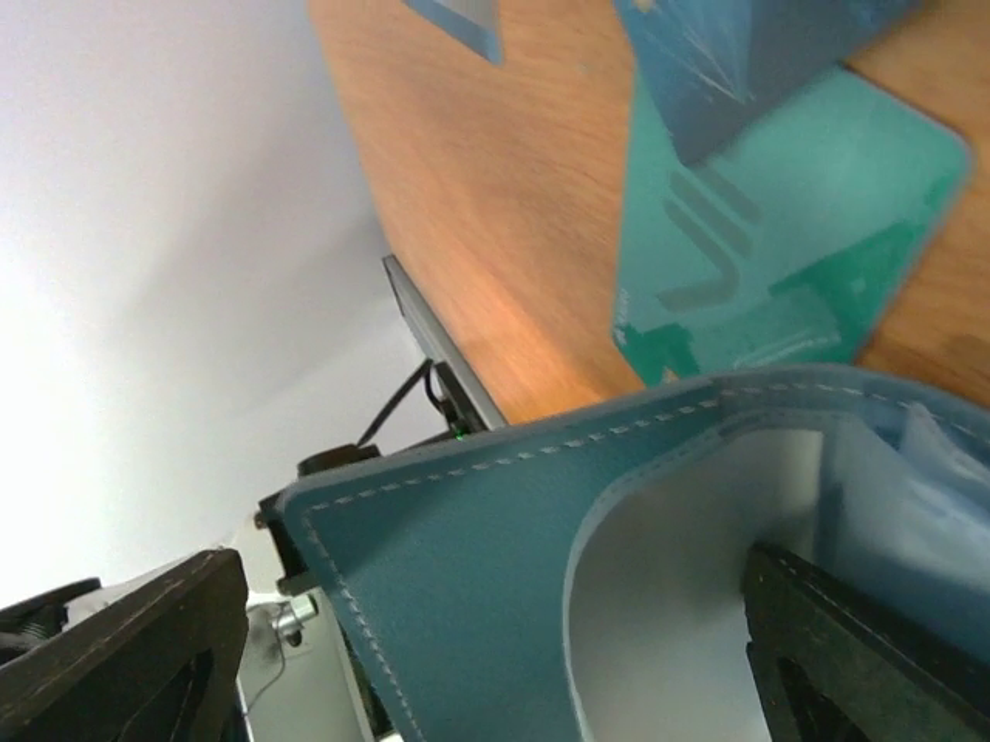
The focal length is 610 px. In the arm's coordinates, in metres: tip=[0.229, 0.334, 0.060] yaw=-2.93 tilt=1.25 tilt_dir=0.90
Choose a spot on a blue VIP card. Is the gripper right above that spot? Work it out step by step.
Blue VIP card: at (716, 61)
Spot straight below the gripper: (772, 458)
Gap right in the image ≈ -0.042 m
Gap up in the image ≈ 0.049 m
Image right, in the arm's axes = (cos(yaw), sin(yaw)) = (cos(-2.93), sin(-2.93)) = (-0.978, -0.210)
Image up, in the arm's axes = (-sin(yaw), cos(yaw)) = (0.210, -0.978)
Move = gap right · image right + gap up · image up = -0.042 · (-0.978, -0.210) + 0.049 · (0.210, -0.978) = (0.051, -0.039) m
New position = tip + move = (0.229, 0.334) + (0.051, -0.039) = (0.280, 0.295) m
Distance to move = √(0.051² + (-0.039)²) = 0.064 m
Lined up (within 0.02 m)? 0.064 ≥ 0.02, so no
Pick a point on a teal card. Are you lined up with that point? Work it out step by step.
Teal card: at (768, 254)
Spot straight below the gripper: (772, 458)
Gap right in the image ≈ -0.022 m
Gap up in the image ≈ 0.032 m
Image right, in the arm's axes = (cos(yaw), sin(yaw)) = (cos(-2.93), sin(-2.93)) = (-0.978, -0.210)
Image up, in the arm's axes = (-sin(yaw), cos(yaw)) = (0.210, -0.978)
Move = gap right · image right + gap up · image up = -0.022 · (-0.978, -0.210) + 0.032 · (0.210, -0.978) = (0.028, -0.027) m
New position = tip + move = (0.229, 0.334) + (0.028, -0.027) = (0.257, 0.307) m
Distance to move = √(0.028² + (-0.027)²) = 0.039 m
Lined up (within 0.02 m)? 0.039 ≥ 0.02, so no
